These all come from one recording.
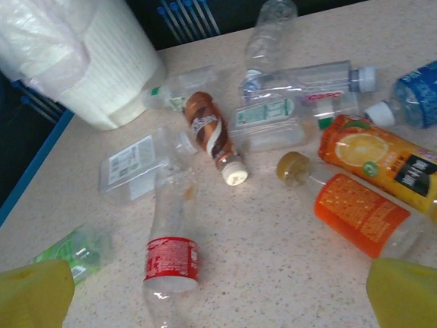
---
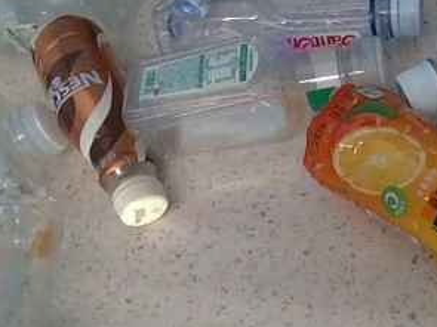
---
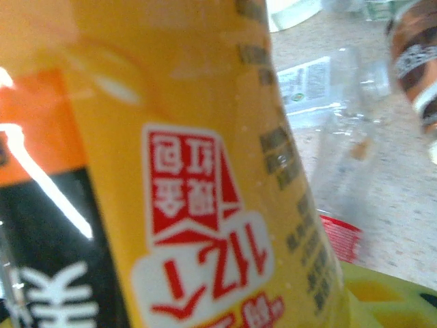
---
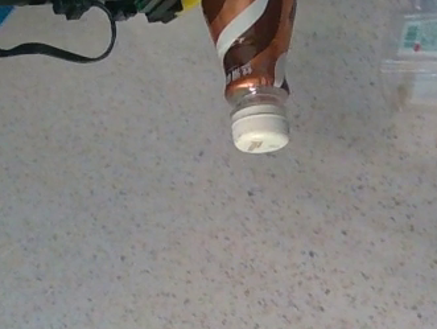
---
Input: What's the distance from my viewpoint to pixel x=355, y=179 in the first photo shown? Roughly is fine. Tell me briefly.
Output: Roughly 0.29 meters.
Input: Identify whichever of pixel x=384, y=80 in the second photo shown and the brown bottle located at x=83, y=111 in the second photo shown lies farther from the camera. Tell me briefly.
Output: The brown bottle located at x=83, y=111 in the second photo shown is the farther one.
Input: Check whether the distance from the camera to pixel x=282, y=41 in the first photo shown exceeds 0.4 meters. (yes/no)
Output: yes
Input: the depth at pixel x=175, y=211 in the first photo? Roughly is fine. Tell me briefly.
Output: 0.38 meters or so.
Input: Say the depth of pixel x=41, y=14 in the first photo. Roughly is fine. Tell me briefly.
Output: 0.43 meters.
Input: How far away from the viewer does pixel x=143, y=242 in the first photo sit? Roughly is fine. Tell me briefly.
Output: Depth: 0.43 meters.
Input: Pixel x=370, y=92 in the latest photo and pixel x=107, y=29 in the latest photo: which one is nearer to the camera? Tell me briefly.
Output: Pixel x=370, y=92 in the latest photo, it seems.
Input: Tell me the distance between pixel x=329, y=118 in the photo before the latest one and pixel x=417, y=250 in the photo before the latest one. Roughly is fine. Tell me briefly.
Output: They're about 0.16 meters apart.
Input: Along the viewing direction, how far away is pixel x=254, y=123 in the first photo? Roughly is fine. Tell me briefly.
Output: Somewhere near 0.39 meters.
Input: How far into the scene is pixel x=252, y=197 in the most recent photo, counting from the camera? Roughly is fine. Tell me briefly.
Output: Looks like 0.39 meters.
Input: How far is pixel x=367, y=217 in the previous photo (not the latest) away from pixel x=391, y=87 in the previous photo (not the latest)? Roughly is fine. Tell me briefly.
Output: Looks like 0.14 meters.
